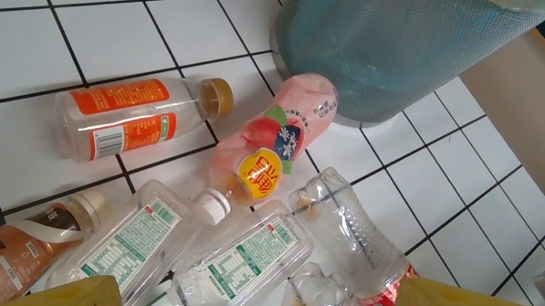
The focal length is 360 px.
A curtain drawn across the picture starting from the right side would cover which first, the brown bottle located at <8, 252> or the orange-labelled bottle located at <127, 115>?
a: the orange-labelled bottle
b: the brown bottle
a

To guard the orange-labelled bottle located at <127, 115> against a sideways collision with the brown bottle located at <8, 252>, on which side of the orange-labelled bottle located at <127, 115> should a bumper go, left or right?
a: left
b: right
a

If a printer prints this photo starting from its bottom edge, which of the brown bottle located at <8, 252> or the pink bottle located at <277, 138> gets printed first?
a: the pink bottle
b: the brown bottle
b

